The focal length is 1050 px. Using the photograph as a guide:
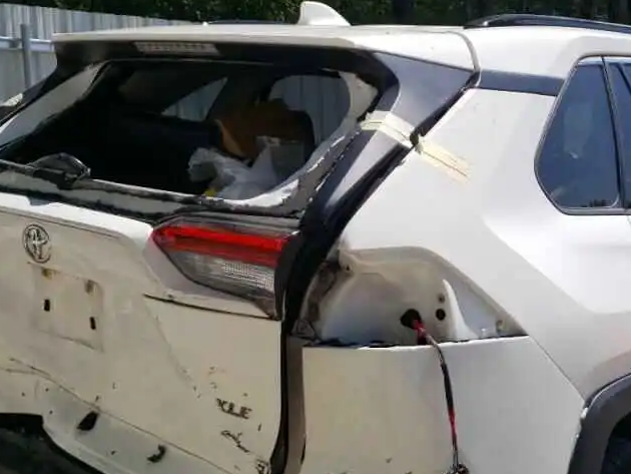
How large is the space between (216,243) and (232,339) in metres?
0.21

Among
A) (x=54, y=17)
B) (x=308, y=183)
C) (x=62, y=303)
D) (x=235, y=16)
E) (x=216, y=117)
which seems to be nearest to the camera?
(x=308, y=183)

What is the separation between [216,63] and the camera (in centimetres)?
293

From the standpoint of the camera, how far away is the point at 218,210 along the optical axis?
2.30 meters

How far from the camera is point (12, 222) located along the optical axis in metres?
2.73

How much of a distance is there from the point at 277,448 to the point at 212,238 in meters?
0.46

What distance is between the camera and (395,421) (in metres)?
2.12

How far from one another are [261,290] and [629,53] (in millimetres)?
1603

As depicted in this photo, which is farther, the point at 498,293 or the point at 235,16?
the point at 235,16

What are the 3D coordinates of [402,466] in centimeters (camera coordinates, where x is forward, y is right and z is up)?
(213, 18, -47)

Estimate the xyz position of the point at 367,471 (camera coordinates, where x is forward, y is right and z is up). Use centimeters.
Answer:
(213, 11, -48)

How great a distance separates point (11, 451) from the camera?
8.90 feet

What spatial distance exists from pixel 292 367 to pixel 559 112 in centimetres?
109

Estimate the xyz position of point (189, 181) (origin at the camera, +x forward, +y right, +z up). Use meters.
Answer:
(3.18, -0.37, 0.16)

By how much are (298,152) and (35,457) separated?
115cm

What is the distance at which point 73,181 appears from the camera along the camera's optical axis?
2713mm

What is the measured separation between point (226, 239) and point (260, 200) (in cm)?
12

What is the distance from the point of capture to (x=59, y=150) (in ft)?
11.0

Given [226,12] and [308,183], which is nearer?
[308,183]

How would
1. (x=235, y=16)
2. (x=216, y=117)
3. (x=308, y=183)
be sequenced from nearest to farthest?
(x=308, y=183)
(x=216, y=117)
(x=235, y=16)

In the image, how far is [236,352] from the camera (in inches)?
88.4

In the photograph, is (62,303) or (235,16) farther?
(235,16)

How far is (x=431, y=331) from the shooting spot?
218 cm
